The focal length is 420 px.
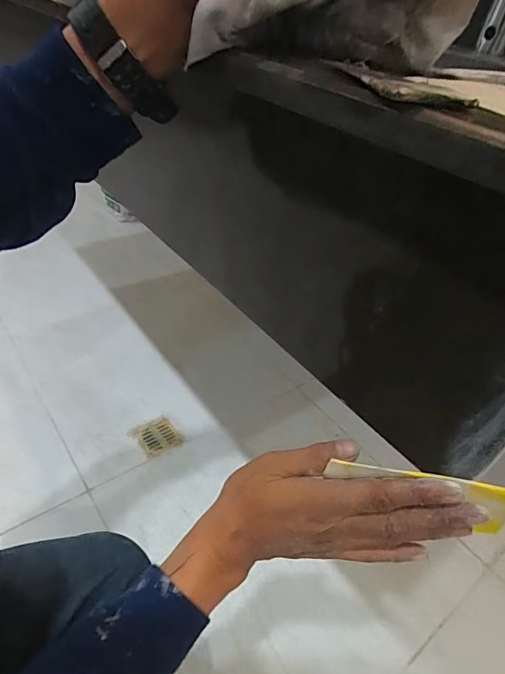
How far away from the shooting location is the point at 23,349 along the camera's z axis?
120.2 cm

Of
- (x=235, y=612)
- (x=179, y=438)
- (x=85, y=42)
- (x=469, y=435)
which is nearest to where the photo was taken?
(x=469, y=435)

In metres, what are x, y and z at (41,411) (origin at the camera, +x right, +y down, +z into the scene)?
(-0.530, 0.195, 1.031)

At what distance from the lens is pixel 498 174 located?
17.7cm

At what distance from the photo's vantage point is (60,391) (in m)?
1.100

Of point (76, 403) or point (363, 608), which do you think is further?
point (76, 403)

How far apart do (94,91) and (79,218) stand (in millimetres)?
1766

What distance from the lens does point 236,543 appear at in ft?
0.962

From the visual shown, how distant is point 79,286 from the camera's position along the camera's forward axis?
57.40 inches

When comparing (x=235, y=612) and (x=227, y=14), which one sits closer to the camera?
(x=227, y=14)

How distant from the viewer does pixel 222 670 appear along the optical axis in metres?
0.653

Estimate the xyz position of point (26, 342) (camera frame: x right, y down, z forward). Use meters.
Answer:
(-0.671, 0.026, 1.226)

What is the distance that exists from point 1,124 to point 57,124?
0.116ft

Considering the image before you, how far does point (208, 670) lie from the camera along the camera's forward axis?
65.2 cm

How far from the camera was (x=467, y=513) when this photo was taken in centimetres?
25.5

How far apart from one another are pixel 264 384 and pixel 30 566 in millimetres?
873

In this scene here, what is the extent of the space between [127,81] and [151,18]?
3.9 cm

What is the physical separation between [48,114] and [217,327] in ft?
3.632

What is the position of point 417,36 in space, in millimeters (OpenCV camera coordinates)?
(107, -193, 283)

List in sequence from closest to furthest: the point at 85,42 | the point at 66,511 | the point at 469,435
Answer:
the point at 469,435
the point at 85,42
the point at 66,511

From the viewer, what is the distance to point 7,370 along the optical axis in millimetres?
1120

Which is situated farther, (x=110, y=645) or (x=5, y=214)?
(x=5, y=214)

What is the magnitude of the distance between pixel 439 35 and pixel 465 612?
35.93 inches
